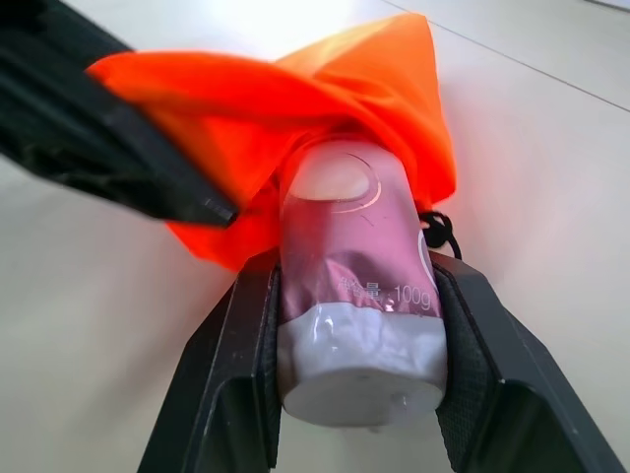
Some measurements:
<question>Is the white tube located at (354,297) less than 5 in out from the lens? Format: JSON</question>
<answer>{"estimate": true}</answer>
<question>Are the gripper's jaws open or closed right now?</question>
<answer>They're closed around the pink and white tube.</answer>
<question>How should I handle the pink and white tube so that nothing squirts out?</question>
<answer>Gently, without squeezing hard</answer>
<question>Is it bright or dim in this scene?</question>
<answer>Bright, with glare on the pale surface</answer>
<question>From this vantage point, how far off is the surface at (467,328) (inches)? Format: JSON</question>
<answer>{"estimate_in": 2.5}</answer>
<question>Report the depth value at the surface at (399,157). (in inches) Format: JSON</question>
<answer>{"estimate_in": 4.0}</answer>
